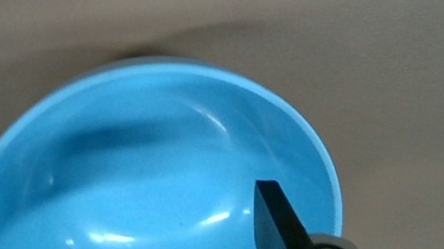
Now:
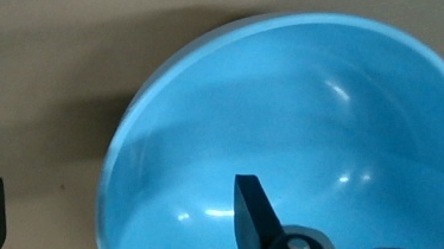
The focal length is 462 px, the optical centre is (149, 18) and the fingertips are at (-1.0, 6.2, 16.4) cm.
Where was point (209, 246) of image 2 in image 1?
out of view
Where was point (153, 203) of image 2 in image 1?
[38, 223]
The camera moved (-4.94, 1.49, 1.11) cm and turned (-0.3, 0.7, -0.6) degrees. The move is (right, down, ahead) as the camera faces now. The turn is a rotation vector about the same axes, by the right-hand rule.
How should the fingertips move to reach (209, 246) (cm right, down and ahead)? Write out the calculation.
Match in image 1: out of view, so can't triangulate
Depth ≈ 19.0 cm
Right of the camera = (x - centre x) · depth / focal length = (209 - 149) · 19.0 / 462 = 2.5 cm
Down from the camera = (y - centre y) · depth / focal length = (246 - 18) · 19.0 / 462 = 9.4 cm
Offset = (right, down, depth) - fingertips = (2.5, 9.4, 19.0) - (-1.0, 6.2, 16.4) = (3.5, 3.2, 2.6) cm
Between the fingers? no
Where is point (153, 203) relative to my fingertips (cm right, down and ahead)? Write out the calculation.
Match in image 1: (38, 223)
Lens distortion: small
Corrected for the turn = (38, 223) rotated by (0.3, -0.7, 0.6) degrees = (30, 220)
Disparity in x = 30 - 153 = -123 px
Pixels from centre = 30 - 149 = -119 px
Depth = (focal length · move right - pixels from centre · move ahead) / disparity = (462 · (-4.94) - (-119) · 1.11) / (-123) = (-2282.28 - (-132.09)) / (-123) = -2150.19 / (-123) = 17.5 cm
Right of the camera = (x - centre x) · depth / focal length = (153 - 149) · 17.5 / 462 = 0.2 cm
Down from the camera = (y - centre y) · depth / focal length = (203 - 18) · 17.5 / 462 = 7.0 cm
Offset = (right, down, depth) - fingertips = (0.2, 7.0, 17.5) - (-1.0, 6.2, 16.4) = (1.2, 0.8, 1.1) cm
Between the fingers? maybe
